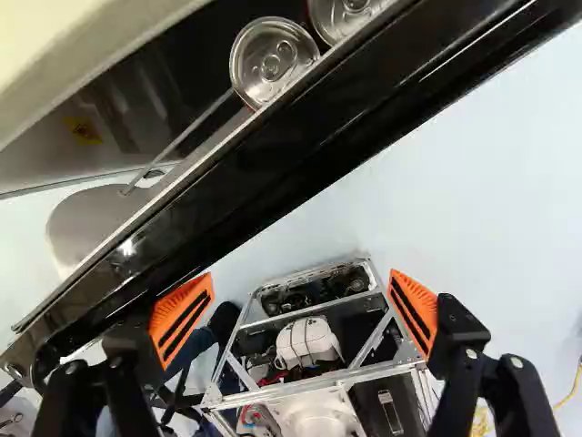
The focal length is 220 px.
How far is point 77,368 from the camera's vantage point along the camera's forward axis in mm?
97

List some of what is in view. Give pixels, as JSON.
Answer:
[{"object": "small yellow label", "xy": [83, 130]}]

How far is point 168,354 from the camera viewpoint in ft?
0.396

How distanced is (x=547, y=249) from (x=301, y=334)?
3.726ft

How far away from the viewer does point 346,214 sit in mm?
900

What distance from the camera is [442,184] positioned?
2.742 ft

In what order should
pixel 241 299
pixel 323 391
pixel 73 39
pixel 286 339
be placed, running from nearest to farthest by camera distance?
pixel 73 39
pixel 323 391
pixel 286 339
pixel 241 299

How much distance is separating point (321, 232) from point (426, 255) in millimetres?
466

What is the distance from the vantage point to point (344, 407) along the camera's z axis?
0.492 meters

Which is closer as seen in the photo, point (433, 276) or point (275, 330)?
point (275, 330)

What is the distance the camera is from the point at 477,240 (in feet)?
2.979

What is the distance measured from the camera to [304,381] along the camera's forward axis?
50.3cm

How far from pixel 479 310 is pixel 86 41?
4.648 ft

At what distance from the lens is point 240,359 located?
738mm

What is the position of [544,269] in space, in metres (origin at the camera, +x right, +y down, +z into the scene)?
(1.101, 0.183, 0.943)

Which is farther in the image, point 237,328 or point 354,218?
point 354,218

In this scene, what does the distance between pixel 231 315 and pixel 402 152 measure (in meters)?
1.073

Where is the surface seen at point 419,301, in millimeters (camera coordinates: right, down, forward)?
(75, 46, 135)
